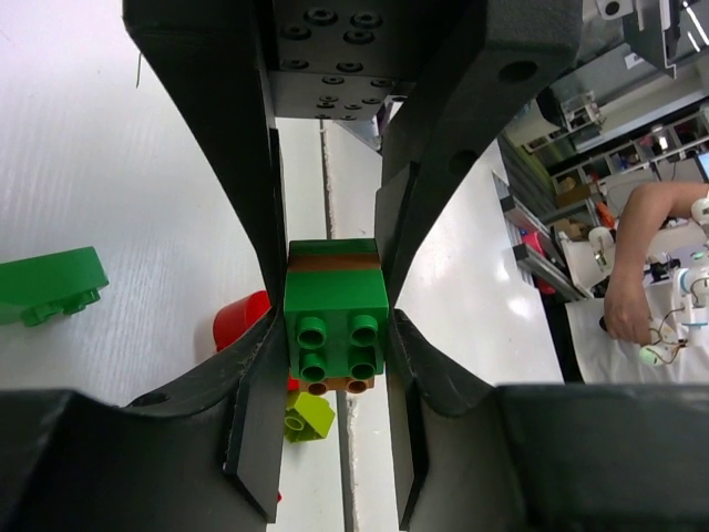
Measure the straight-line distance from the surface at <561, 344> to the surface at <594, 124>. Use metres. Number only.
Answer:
5.083
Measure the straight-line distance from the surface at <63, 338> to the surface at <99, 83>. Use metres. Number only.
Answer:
0.157
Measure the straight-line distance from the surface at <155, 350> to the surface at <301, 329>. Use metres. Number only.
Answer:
0.144
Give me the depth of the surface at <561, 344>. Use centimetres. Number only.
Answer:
93.8
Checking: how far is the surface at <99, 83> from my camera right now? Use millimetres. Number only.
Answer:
260
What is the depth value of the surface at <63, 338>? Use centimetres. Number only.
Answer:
20.1
